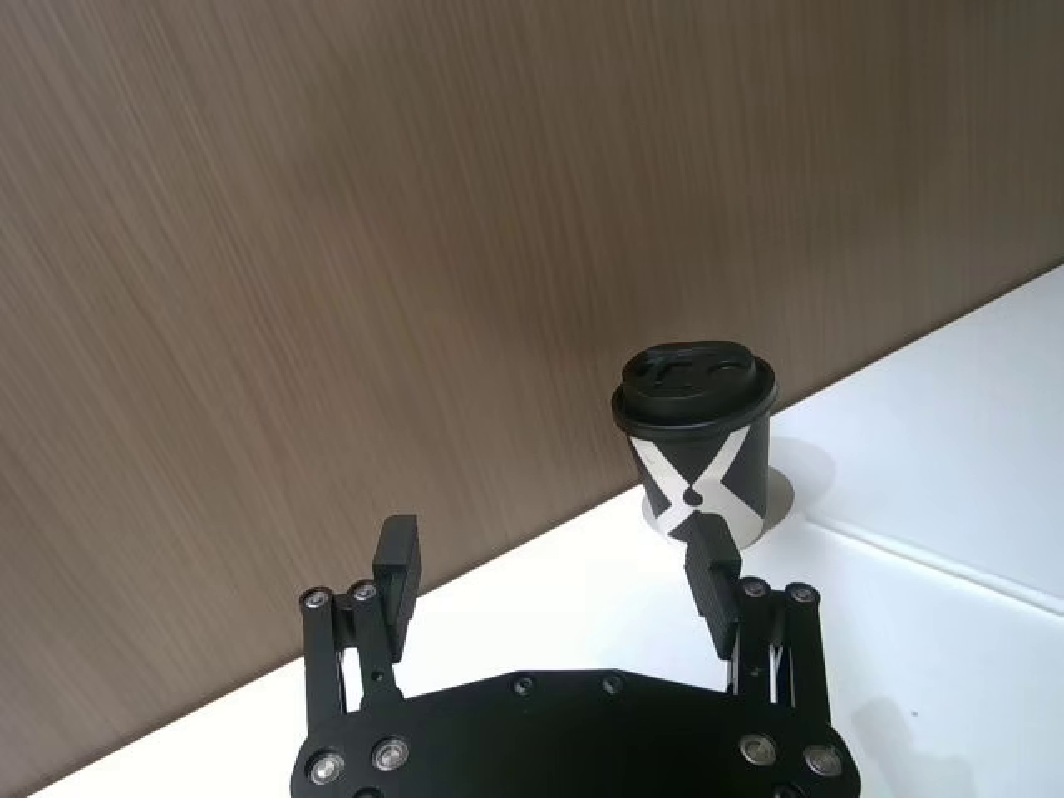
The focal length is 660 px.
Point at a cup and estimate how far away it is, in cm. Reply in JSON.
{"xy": [692, 403], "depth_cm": 33.1}
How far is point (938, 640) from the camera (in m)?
0.30
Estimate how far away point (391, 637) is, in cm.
15.2
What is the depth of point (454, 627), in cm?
39.6
